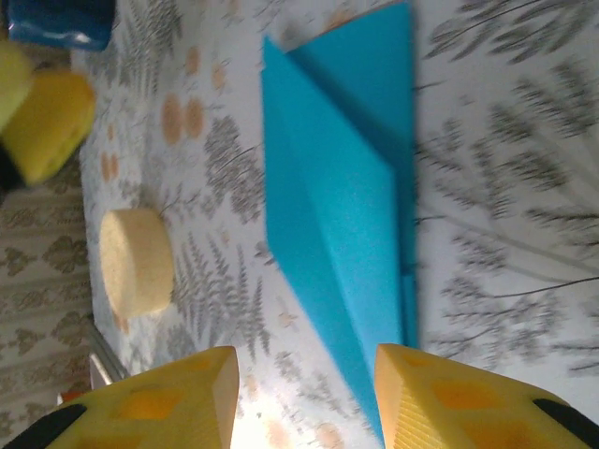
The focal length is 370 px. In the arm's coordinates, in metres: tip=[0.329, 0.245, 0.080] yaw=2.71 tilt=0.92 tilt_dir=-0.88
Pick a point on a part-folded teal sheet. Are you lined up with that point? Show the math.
Part-folded teal sheet: pixel (338, 94)
Spot straight below the gripper: (439, 307)
Gap right in the picture ≈ -0.043 m
Gap up in the picture ≈ 0.085 m
Picture right, in the arm's axes = (cos(yaw), sin(yaw)) = (cos(2.71), sin(2.71)) = (-0.908, 0.418)
Picture up, in the arm's axes = (-sin(yaw), cos(yaw)) = (-0.418, -0.908)
Move = gap right * picture right + gap up * picture up = -0.043 * (-0.908, 0.418) + 0.085 * (-0.418, -0.908) = (0.004, -0.095) m
Goal = tip + move = (0.329, 0.245) + (0.004, -0.095) = (0.333, 0.150) m
Length of the move = sqrt(0.004^2 + (-0.095)^2) = 0.095 m
Lined up (within 0.02 m)? 0.095 >= 0.02, so no
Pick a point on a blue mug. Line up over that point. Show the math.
Blue mug: pixel (69, 23)
Spot straight below the gripper: (439, 307)
Gap right in the picture ≈ -0.353 m
Gap up in the picture ≈ 0.210 m
Picture right, in the arm's axes = (cos(yaw), sin(yaw)) = (cos(2.71), sin(2.71)) = (-0.908, 0.418)
Picture up, in the arm's axes = (-sin(yaw), cos(yaw)) = (-0.418, -0.908)
Move = gap right * picture right + gap up * picture up = -0.353 * (-0.908, 0.418) + 0.210 * (-0.418, -0.908) = (0.233, -0.338) m
Goal = tip + move = (0.329, 0.245) + (0.233, -0.338) = (0.562, -0.093) m
Length of the move = sqrt(0.233^2 + (-0.338)^2) = 0.411 m
Lined up before the move (within 0.02 m)? 0.411 >= 0.02, so no
